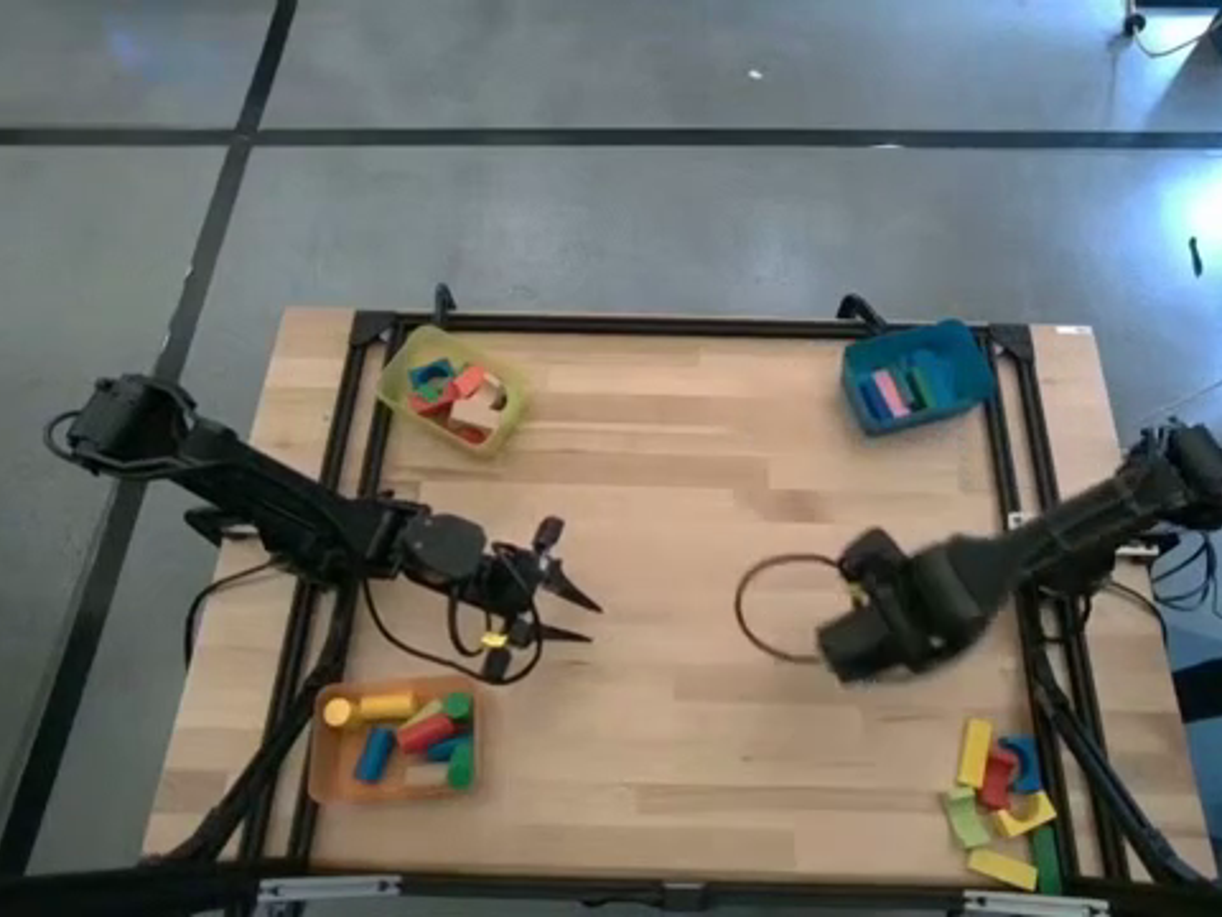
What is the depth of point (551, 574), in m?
0.878
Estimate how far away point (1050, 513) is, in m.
0.645
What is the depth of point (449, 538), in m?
0.769
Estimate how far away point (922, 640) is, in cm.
67.7
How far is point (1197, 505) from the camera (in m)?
0.645
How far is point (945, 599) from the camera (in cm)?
63.6
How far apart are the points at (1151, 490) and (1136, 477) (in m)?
0.014
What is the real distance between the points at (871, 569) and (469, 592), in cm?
40.7
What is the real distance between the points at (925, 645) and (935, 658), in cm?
1.4
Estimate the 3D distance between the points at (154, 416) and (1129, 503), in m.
0.833
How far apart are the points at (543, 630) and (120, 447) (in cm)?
42.3
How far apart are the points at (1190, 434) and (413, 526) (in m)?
0.691
